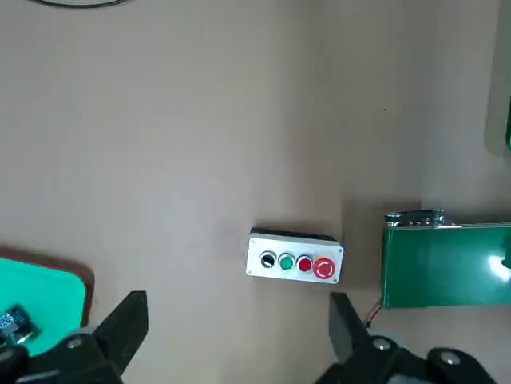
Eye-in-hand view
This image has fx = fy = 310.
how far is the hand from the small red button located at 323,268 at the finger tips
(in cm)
41.2
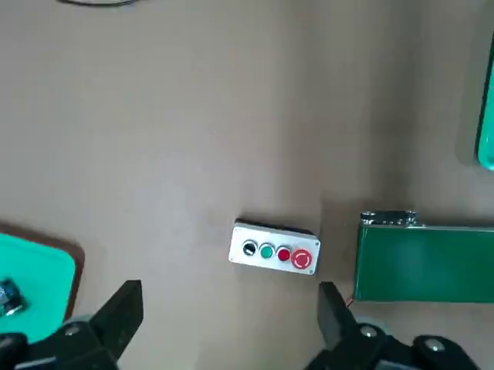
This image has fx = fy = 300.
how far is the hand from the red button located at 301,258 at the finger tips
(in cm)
42.6
